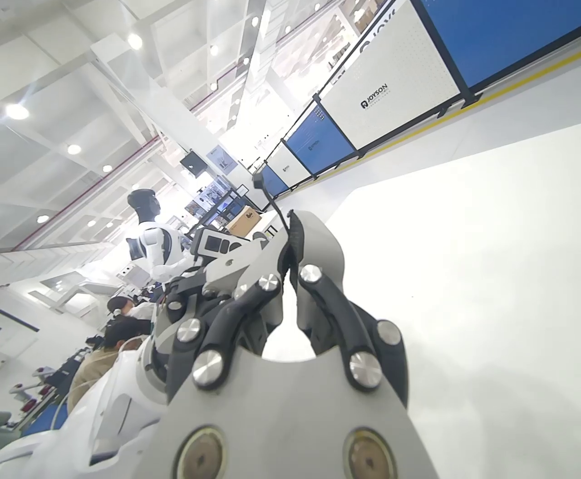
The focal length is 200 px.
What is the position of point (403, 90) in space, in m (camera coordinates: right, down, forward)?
(1.039, -1.413, 2.118)

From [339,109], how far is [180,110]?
2.732m

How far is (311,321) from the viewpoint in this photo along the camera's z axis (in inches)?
3.47

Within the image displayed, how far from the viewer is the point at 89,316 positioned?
3.837 meters

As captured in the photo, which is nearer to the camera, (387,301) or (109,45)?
(387,301)

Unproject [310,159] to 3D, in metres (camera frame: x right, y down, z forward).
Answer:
(0.118, -1.209, 3.755)

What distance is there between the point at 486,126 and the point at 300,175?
10.241 feet

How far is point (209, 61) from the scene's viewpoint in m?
3.944

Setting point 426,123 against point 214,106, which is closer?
point 426,123

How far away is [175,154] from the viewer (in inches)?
182.60

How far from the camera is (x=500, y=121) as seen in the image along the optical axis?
142.7cm

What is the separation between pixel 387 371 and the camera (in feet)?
0.200

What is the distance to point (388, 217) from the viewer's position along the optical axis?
436 millimetres

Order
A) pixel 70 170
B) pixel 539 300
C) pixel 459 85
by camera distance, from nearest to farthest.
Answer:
pixel 539 300 → pixel 459 85 → pixel 70 170

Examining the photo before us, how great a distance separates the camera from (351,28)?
4.636m

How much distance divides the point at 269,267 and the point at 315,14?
21.925 ft

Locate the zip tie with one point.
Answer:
(272, 201)

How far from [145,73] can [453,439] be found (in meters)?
4.318
